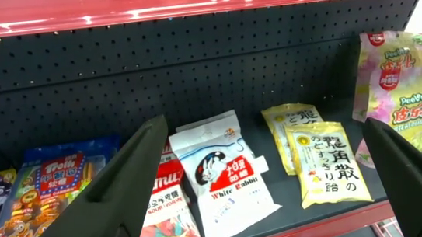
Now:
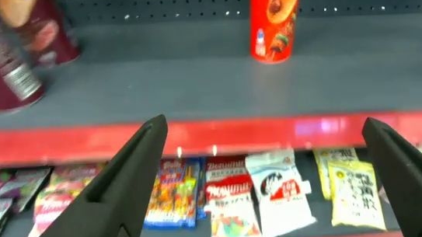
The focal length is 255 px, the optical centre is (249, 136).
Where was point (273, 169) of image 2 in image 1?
[212, 148]
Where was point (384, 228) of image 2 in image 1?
[369, 199]
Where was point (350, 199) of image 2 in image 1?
[322, 170]
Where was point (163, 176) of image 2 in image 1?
[44, 185]
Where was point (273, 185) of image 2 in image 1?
[213, 169]
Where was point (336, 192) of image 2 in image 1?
[302, 164]
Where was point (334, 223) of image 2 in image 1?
[306, 205]
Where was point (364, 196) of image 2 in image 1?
[338, 163]
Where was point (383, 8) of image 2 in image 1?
out of view
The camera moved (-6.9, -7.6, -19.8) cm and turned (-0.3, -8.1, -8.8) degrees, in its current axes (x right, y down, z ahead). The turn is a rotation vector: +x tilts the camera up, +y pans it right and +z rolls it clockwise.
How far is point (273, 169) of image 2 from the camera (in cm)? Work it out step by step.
Match in image 1: (212, 148)
Lens distortion: small
With the camera's turn undone = (212, 148) rotated by (0.3, 8.1, 8.8) degrees = (247, 144)
Disparity in x = 247 - 273 = -26 px
Pixels from centre = 247 - 249 = -2 px
Depth = (focal length * move right - pixels from centre * move ahead) / disparity = (255 * (-6.9) - (-2) * (-19.8)) / (-26) = (-1759.5 - 39.6) / (-26) = -1799.1 / (-26) = 69.2 cm
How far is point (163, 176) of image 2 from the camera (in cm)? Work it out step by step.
Match in image 1: (44, 185)
Lens distortion: small
With the camera's turn undone = (44, 185) rotated by (0.3, 8.1, 8.8) degrees = (93, 153)
Disparity in x = 93 - 163 = -70 px
Pixels from centre = 93 - 249 = -156 px
Depth = (focal length * move right - pixels from centre * move ahead) / disparity = (255 * (-6.9) - (-156) * (-19.8)) / (-70) = (-1759.5 - 3088.8) / (-70) = -4848.3 / (-70) = 69.3 cm
